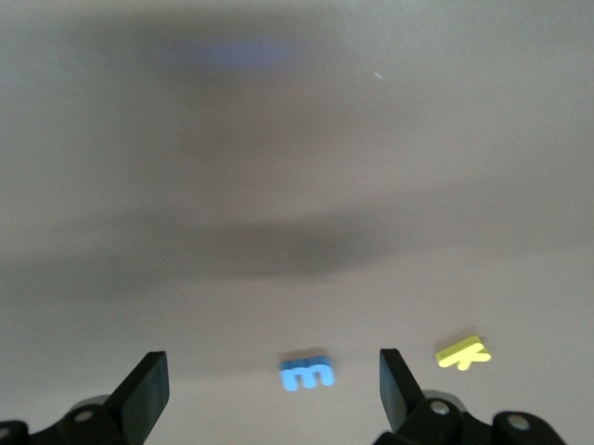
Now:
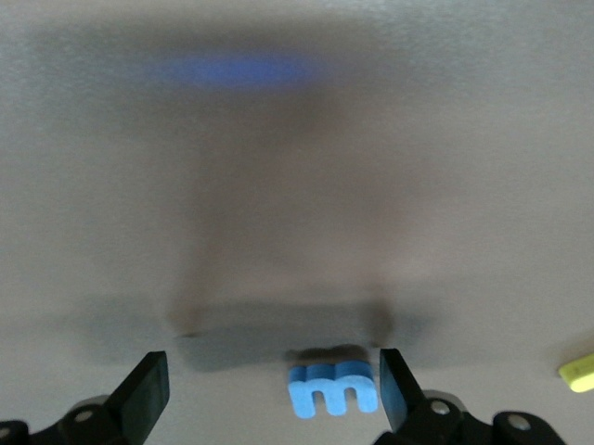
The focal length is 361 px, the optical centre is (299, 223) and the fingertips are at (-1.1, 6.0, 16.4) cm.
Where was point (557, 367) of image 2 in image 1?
[436, 352]
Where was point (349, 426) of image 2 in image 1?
[317, 394]
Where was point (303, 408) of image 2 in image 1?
[289, 385]
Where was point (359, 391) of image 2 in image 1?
[322, 373]
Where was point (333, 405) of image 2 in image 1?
[307, 382]
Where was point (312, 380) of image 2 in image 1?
[294, 369]
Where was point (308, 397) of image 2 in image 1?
[292, 378]
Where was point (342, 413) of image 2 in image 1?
[312, 386]
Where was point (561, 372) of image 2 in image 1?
[437, 355]
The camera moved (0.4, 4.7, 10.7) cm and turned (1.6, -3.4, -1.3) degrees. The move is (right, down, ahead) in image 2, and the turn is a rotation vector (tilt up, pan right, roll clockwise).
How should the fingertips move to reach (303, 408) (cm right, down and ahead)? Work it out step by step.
In image 1: (289, 385)
Lens distortion: small, but the parallax is too slight for a reliable depth
Estimated depth ≈ 15.1 cm
Right of the camera = (x - centre x) · depth / focal length = (303 - 299) · 15.1 / 361 = 0.2 cm
Down from the camera = (y - centre y) · depth / focal length = (408 - 223) · 15.1 / 361 = 7.7 cm
Offset = (right, down, depth) - fingertips = (0.2, 7.7, 15.1) - (-1.1, 6.0, 16.4) = (1.3, 1.7, -1.3) cm
Is that point where the fingertips would close? maybe
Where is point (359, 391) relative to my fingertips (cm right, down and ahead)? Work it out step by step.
In image 1: (322, 373)
Lens distortion: small
Without the rotation = (322, 373) rotated by (-1.6, 3.4, 1.3) degrees = (340, 387)
Parallax in x = 340 - 359 = -19 px
Pixels from centre = 340 - 299 = 41 px
Depth = (focal length · move right - pixels from centre · move ahead) / parallax = (361 · 0.4 - 41 · 10.7) / (-19) = (144.4 - 438.7) / (-19) = -294.3 / (-19) = 15.5 cm
Right of the camera = (x - centre x) · depth / focal length = (359 - 299) · 15.5 / 361 = 2.6 cm
Down from the camera = (y - centre y) · depth / focal length = (391 - 223) · 15.5 / 361 = 7.2 cm
Offset = (right, down, depth) - fingertips = (2.6, 7.2, 15.5) - (-1.1, 6.0, 16.4) = (3.7, 1.2, -0.9) cm
Is that point where the fingertips would close? maybe
